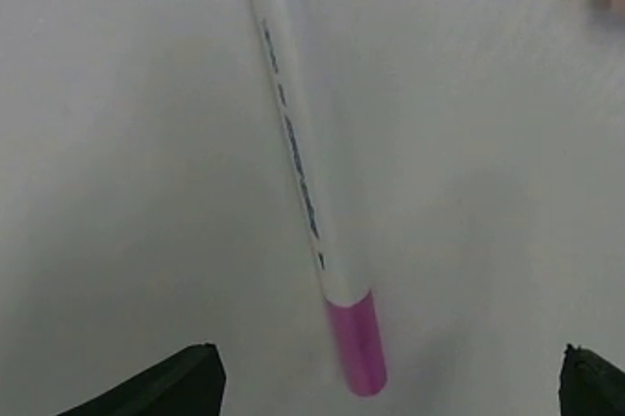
remaining stroke from the fingertips to the white pen at [306, 105] (centimetres): 6.5
side offset from the jaws to the white pen at [306, 105] (centimetres): left: 2.0
